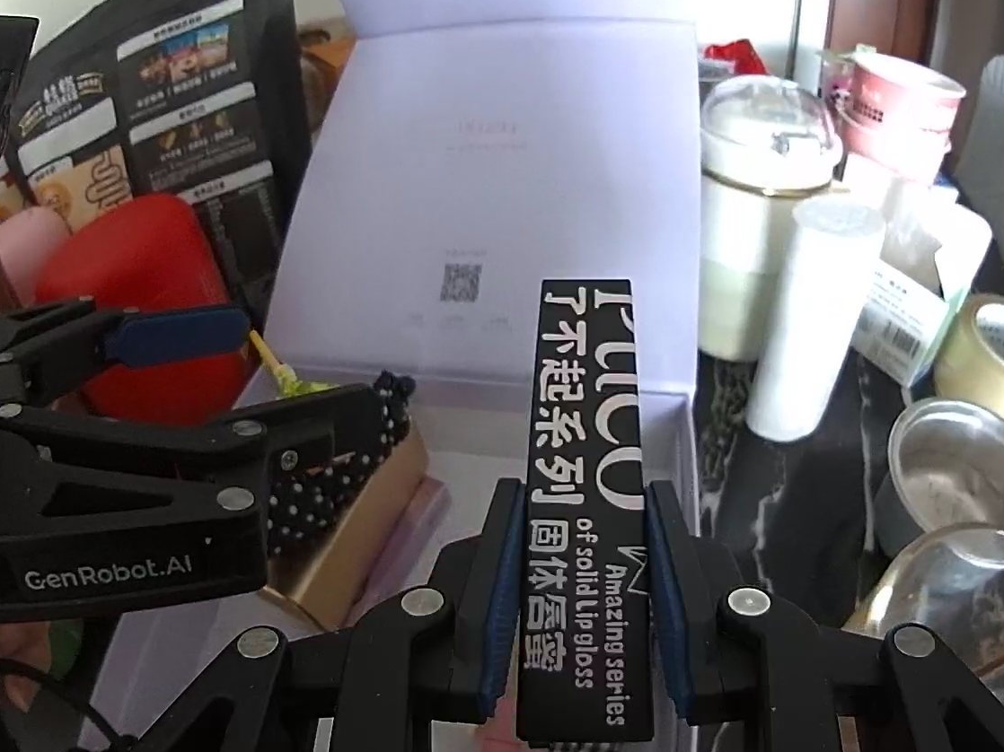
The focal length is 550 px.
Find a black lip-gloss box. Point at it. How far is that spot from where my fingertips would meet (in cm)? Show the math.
Where the fingertips would meet: at (589, 502), depth: about 12.9 cm
Black lip-gloss box: at (585, 674), depth: about 9.1 cm
Ahead = object depth - fingertip depth = 9.1 - 12.9 = -3.8 cm
Right of the fingertips: about -0.1 cm
Down from the fingertips: about 2.4 cm
Total distance = sqrt(ahead^2 + right^2 + down^2) = sqrt((-3.8)^2 + (-0.1)^2 + 2.4^2) = 4.5 cm
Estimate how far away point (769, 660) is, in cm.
6.5
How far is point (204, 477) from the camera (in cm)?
9.0
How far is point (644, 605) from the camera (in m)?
0.099
